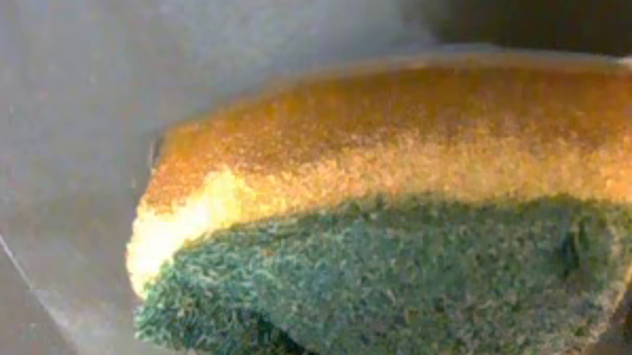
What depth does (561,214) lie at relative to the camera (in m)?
0.068

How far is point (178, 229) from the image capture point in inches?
3.25

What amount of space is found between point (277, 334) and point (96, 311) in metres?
0.040

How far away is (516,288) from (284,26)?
4.6 centimetres

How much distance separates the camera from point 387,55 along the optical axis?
0.089 meters

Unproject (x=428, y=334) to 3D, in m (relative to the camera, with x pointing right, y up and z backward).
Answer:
(0.013, -0.018, -0.075)

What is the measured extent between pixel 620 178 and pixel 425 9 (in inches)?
1.32

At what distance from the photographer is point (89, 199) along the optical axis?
0.110 metres

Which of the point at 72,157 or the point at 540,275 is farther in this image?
the point at 72,157

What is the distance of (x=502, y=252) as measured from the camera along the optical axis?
0.231ft

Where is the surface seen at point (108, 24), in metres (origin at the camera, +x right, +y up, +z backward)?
(-0.027, 0.021, -0.101)

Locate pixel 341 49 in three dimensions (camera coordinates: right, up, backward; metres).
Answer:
(0.004, 0.017, -0.091)

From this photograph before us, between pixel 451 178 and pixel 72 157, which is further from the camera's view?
pixel 72 157

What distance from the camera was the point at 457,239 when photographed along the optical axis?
0.070 metres

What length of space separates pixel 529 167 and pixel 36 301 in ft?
0.282

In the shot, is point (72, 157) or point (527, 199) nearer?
point (527, 199)

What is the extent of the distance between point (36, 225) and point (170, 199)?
40 mm

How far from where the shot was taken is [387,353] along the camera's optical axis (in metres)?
0.078

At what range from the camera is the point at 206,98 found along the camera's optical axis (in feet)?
0.325

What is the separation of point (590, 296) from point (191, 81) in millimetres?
60

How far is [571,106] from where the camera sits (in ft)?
0.231
